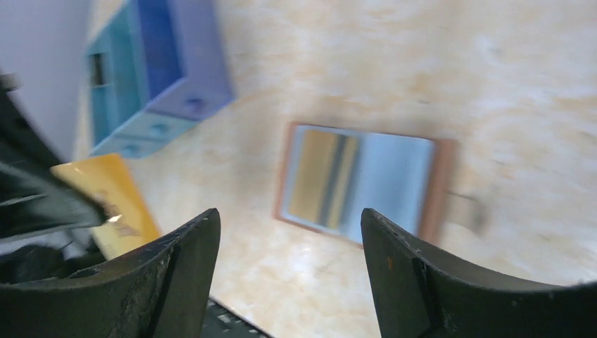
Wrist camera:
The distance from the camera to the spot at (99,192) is 17 centimetres.
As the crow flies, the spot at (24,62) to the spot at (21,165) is 60 centimetres.
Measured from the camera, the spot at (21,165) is 17 centimetres away.
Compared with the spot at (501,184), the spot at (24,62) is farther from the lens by 37 centimetres.
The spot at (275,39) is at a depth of 34 centimetres.
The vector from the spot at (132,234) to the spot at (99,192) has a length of 3 centimetres.
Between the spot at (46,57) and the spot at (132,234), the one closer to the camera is the spot at (132,234).
